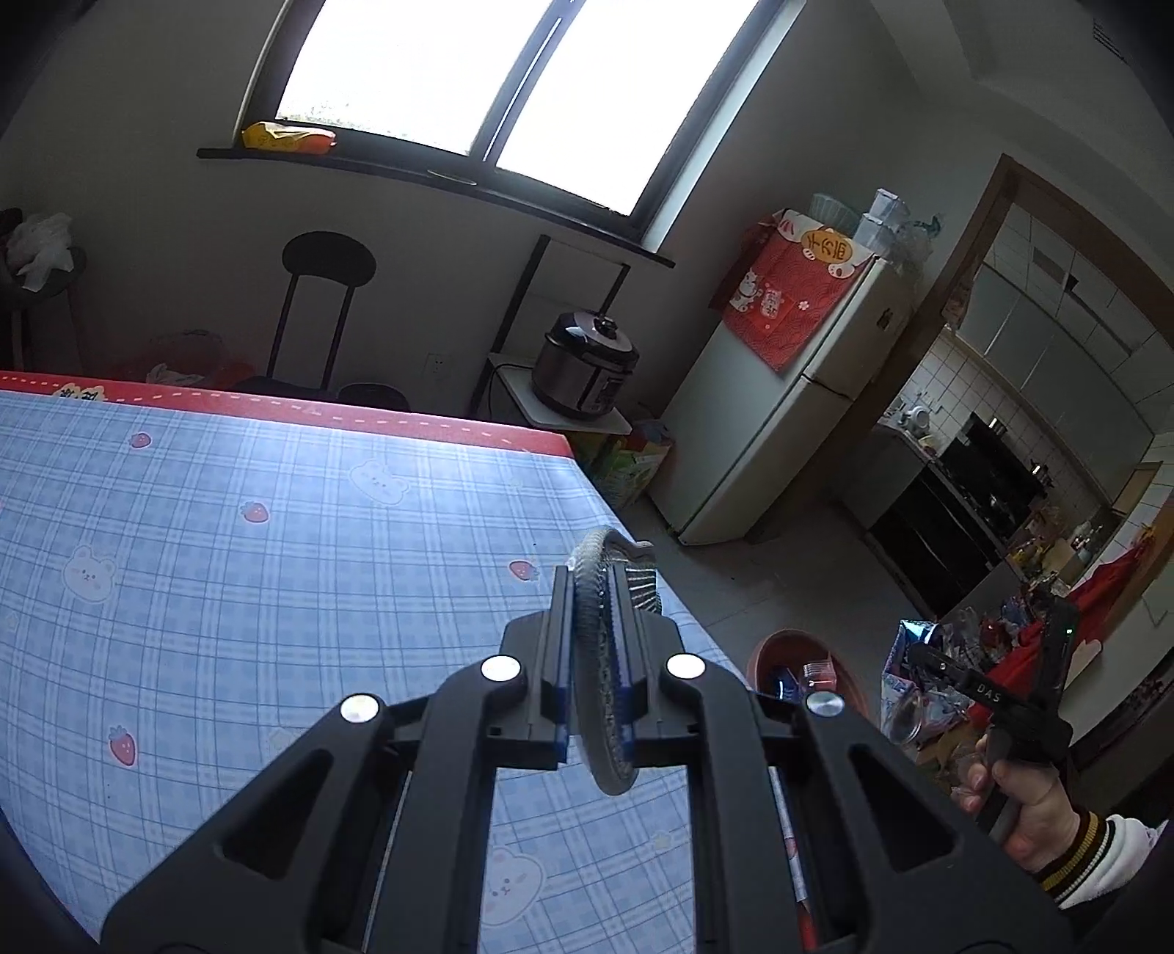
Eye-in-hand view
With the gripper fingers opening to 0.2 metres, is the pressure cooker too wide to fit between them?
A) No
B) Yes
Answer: B
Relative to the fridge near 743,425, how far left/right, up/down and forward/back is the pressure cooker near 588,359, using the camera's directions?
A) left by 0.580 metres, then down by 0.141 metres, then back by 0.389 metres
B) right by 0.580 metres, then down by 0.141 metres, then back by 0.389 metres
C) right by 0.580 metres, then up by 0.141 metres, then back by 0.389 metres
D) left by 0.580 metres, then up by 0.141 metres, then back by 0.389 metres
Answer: D
